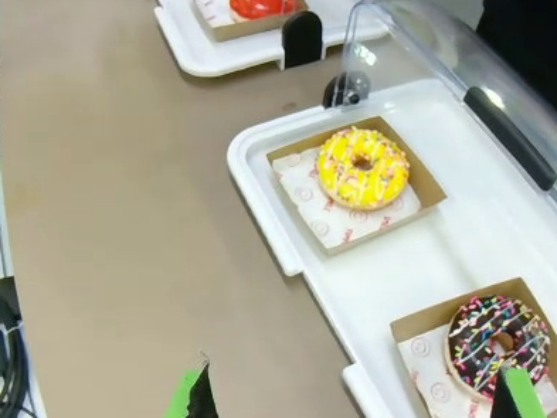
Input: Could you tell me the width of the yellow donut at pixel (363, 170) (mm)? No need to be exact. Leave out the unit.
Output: 95
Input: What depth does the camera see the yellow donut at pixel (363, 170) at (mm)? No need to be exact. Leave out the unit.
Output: 515
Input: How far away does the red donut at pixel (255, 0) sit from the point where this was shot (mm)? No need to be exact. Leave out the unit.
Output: 658
